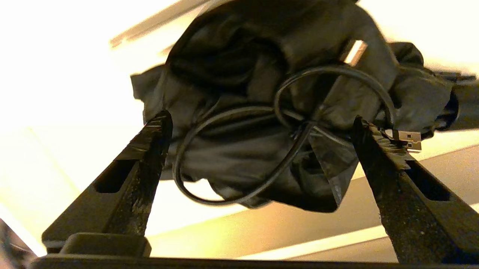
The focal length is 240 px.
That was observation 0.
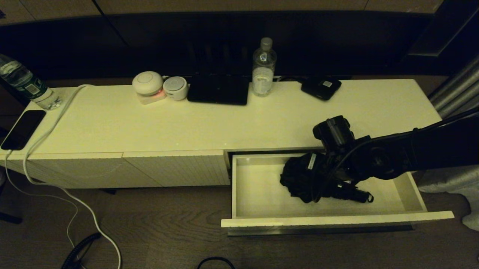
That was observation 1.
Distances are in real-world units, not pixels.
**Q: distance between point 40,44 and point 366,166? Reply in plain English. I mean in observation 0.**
From point 40,44 to point 366,166 it is 26.0 cm.

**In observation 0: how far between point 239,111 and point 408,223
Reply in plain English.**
Point 239,111 and point 408,223 sit about 10.2 cm from each other.

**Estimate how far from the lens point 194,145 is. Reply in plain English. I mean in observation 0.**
The distance from the camera to point 194,145 comes out to 15.9 cm.

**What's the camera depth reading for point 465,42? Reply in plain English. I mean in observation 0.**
Measured from the camera, point 465,42 is 16.6 cm away.

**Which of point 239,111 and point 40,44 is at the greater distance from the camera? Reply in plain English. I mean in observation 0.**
In terms of distance to the camera, between point 239,111 and point 40,44 the larger belongs to point 40,44.

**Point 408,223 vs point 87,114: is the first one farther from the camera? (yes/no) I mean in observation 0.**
no

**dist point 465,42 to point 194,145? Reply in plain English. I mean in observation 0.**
Point 465,42 and point 194,145 sit about 20.1 cm from each other.

